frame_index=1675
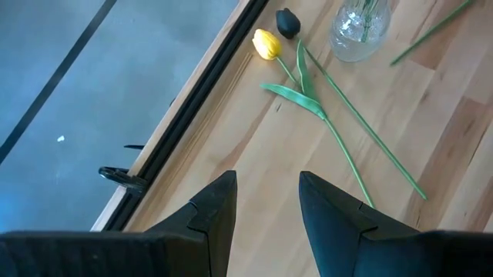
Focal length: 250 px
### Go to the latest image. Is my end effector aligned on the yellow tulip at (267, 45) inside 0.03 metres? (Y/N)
N.

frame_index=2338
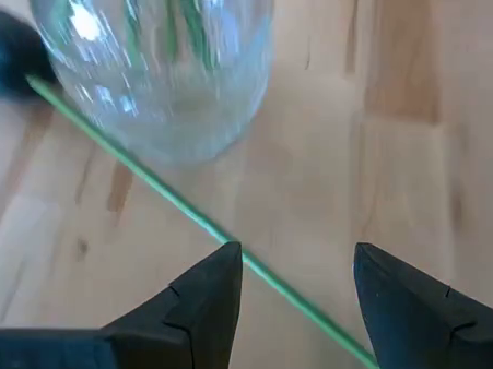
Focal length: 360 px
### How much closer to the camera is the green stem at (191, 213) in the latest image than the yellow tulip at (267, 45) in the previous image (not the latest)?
0.225 metres.

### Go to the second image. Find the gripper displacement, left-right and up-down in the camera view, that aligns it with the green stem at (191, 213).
0.042 metres left, 0.002 metres up.

